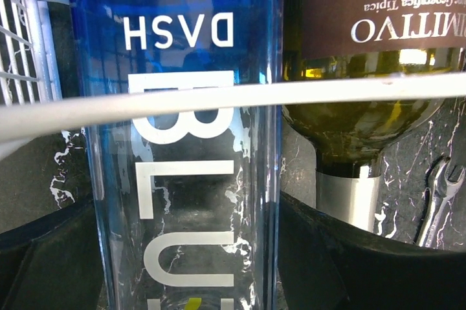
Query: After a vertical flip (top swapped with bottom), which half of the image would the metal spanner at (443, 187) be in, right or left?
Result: right
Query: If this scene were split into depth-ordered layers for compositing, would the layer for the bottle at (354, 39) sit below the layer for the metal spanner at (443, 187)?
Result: no
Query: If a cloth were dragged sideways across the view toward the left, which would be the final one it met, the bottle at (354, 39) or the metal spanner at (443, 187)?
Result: the bottle
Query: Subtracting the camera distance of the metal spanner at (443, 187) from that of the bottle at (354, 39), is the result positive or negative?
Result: negative
